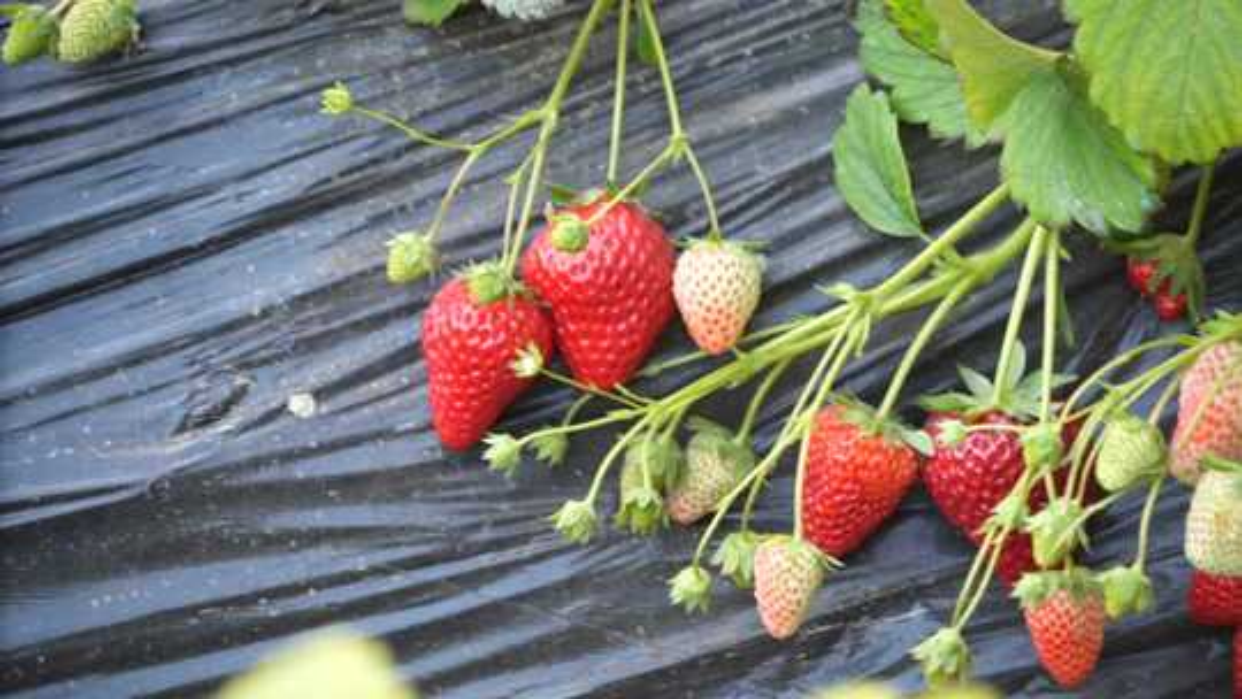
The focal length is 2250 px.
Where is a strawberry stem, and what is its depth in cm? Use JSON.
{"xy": [1017, 311], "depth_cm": 52.4}
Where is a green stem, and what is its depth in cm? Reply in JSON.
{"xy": [1049, 323], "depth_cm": 51.7}
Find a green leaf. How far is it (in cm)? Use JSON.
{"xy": [1072, 159], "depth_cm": 50.1}
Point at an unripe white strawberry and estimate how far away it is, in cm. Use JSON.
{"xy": [716, 293], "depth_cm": 53.8}
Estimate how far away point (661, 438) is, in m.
0.544
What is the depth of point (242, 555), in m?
0.582
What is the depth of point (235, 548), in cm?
58.2
